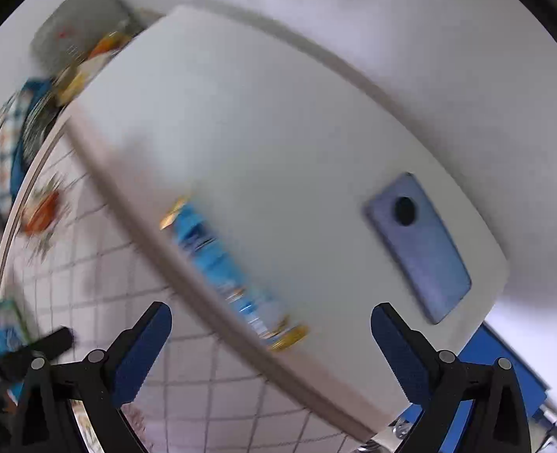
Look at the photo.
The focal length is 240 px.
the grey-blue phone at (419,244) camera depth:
21 centimeters
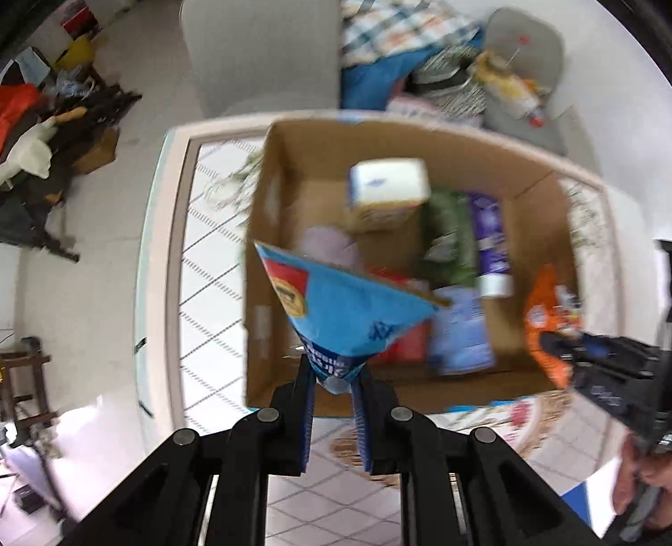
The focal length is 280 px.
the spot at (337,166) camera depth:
29 centimeters
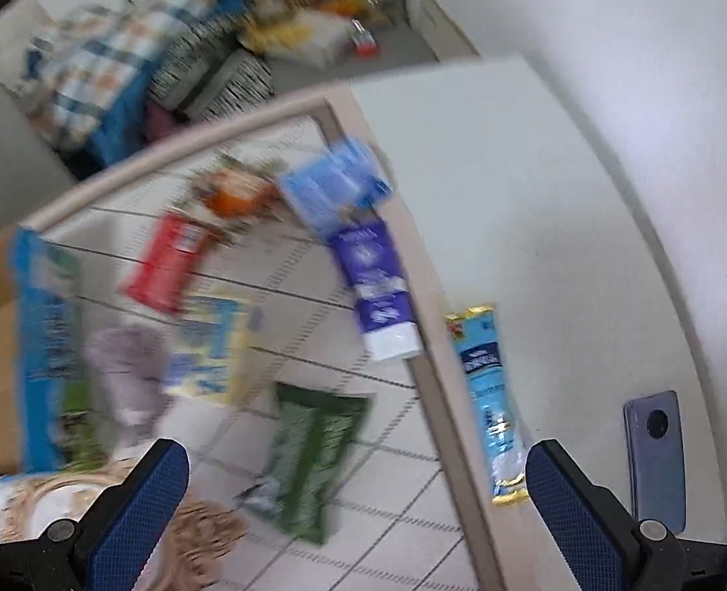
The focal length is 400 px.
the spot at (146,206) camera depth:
42 centimeters
